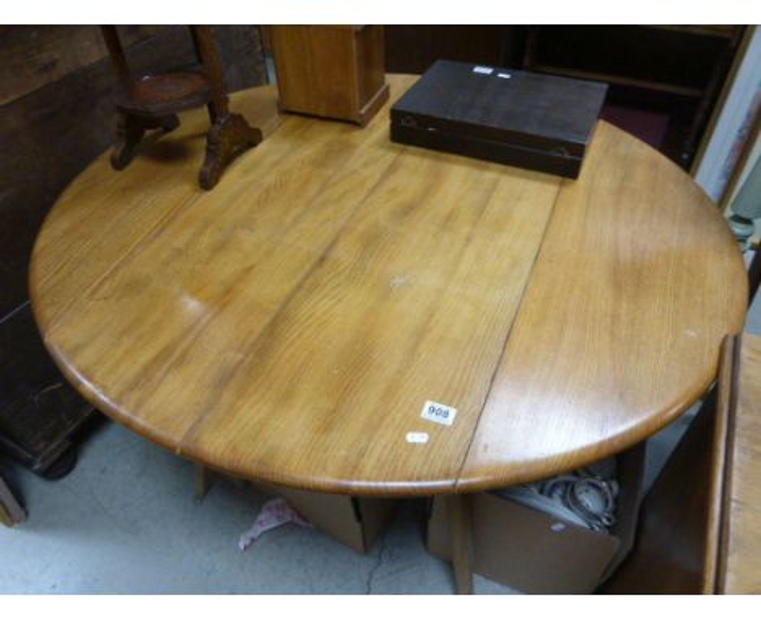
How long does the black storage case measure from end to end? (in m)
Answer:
0.36
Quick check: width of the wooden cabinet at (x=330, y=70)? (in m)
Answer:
0.22
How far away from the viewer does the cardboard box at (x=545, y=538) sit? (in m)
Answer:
1.32
